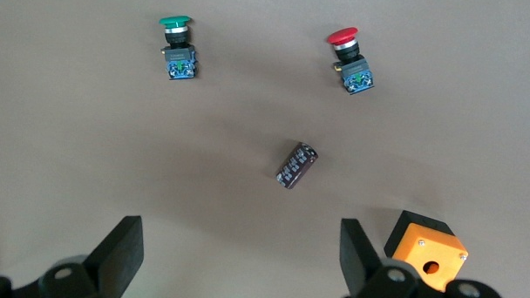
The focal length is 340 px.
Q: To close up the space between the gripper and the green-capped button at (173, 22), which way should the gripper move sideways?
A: left
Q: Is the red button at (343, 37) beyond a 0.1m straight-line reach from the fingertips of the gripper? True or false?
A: true
